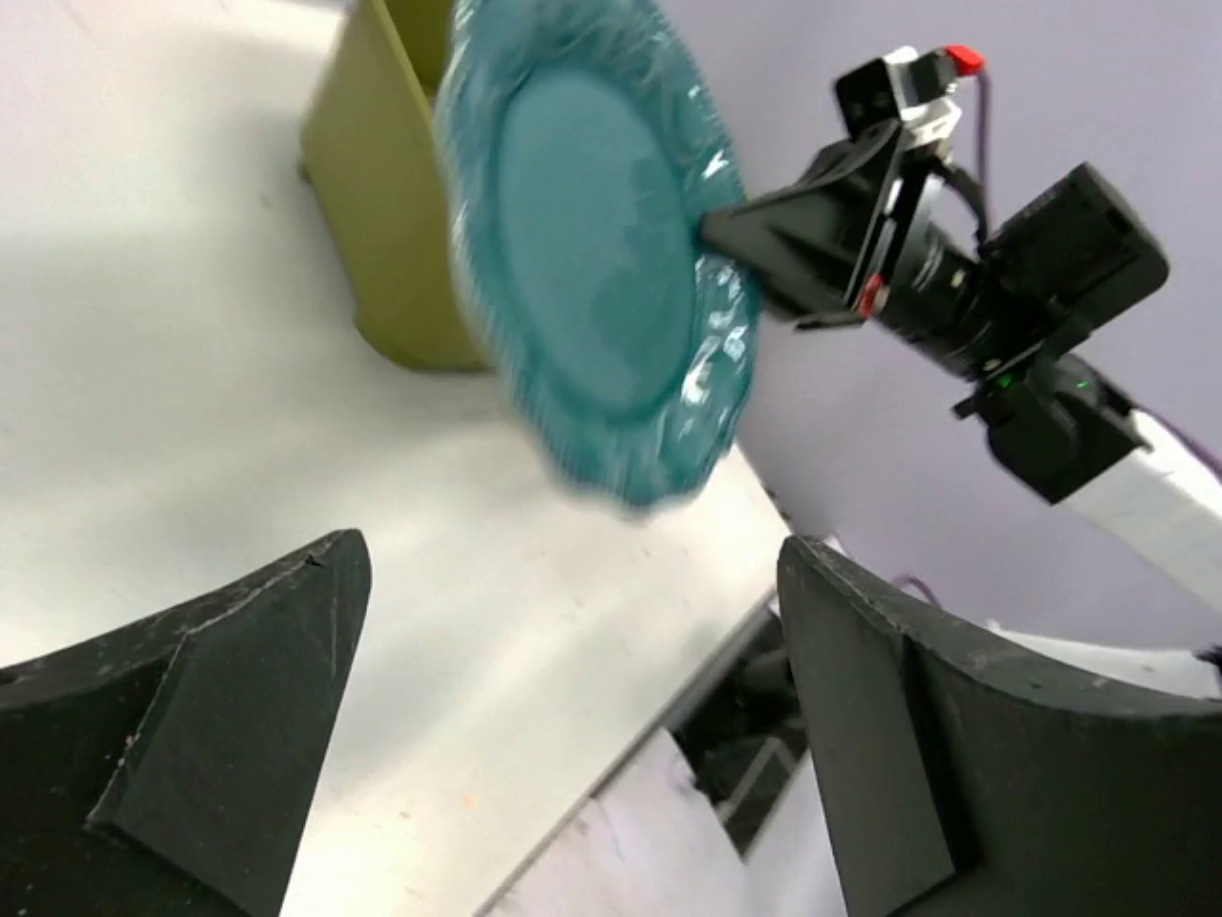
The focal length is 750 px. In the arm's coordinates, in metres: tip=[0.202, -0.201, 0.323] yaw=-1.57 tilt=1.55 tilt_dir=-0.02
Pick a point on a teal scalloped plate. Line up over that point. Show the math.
Teal scalloped plate: pixel (587, 157)
Spot straight below the gripper: (135, 820)
Gap right in the image ≈ 0.016 m
Gap up in the image ≈ 0.187 m
Image right, in the arm's axes = (cos(yaw), sin(yaw)) = (cos(-1.57), sin(-1.57)) = (0.001, -1.000)
Image up, in the arm's axes = (-sin(yaw), cos(yaw)) = (1.000, 0.001)
Move = gap right × image right + gap up × image up = 0.016 × (0.001, -1.000) + 0.187 × (1.000, 0.001) = (0.187, -0.016) m
New position = tip + move = (0.202, -0.201) + (0.187, -0.016) = (0.389, -0.217) m
Distance to move = √(0.187² + (-0.016)²) = 0.188 m
Lined up already (within 0.02 m)? 0.188 ≥ 0.02, so no
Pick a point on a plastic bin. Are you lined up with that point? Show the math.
Plastic bin: pixel (367, 132)
Spot straight below the gripper: (135, 820)
Gap right in the image ≈ -0.032 m (measured in the arm's xy plane; from this camera angle, the point appears right of the landing spot)
Gap up in the image ≈ 0.385 m
Image right, in the arm's axes = (cos(yaw), sin(yaw)) = (cos(-1.57), sin(-1.57)) = (0.001, -1.000)
Image up, in the arm's axes = (-sin(yaw), cos(yaw)) = (1.000, 0.001)
Move = gap right × image right + gap up × image up = -0.032 × (0.001, -1.000) + 0.385 × (1.000, 0.001) = (0.385, 0.032) m
New position = tip + move = (0.202, -0.201) + (0.385, 0.032) = (0.587, -0.169) m
Distance to move = √(0.385² + 0.032²) = 0.386 m
Lined up (within 0.02 m)? 0.386 ≥ 0.02, so no
